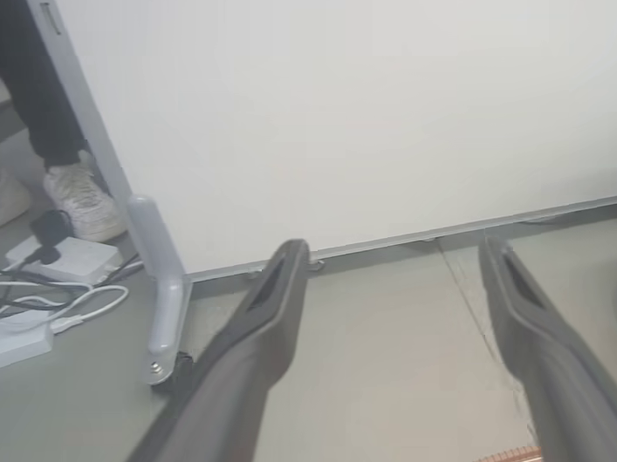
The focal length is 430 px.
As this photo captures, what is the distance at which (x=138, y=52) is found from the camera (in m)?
0.576

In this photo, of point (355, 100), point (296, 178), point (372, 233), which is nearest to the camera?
point (355, 100)

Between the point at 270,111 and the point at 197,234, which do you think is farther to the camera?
the point at 197,234

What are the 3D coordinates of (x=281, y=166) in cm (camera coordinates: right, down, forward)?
(-4.0, -10.1, 68.4)

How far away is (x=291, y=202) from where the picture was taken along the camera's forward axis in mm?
726

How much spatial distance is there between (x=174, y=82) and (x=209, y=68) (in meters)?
0.049

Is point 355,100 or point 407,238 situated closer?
point 355,100

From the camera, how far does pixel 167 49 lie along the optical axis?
0.575 m

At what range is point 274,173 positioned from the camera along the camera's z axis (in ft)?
2.272

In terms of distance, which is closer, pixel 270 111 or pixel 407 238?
pixel 270 111

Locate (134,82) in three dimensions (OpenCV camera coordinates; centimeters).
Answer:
(-21.9, -19.2, 59.7)

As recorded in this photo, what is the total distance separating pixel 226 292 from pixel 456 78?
0.574 meters

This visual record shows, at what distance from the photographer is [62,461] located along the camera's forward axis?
0.648m

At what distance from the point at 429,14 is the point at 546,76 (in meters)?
0.231

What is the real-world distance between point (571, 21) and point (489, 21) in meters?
0.141

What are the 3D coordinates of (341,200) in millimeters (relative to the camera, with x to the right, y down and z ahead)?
(57, -51, 734)

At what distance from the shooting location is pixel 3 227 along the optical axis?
47.06 inches

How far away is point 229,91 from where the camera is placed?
610 mm

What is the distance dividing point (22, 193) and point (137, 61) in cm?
82.4

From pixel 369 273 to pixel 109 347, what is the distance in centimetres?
46.8

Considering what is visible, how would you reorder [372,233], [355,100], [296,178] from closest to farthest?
[355,100] < [296,178] < [372,233]

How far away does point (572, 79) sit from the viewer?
2.071 feet

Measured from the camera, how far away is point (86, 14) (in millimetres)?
546
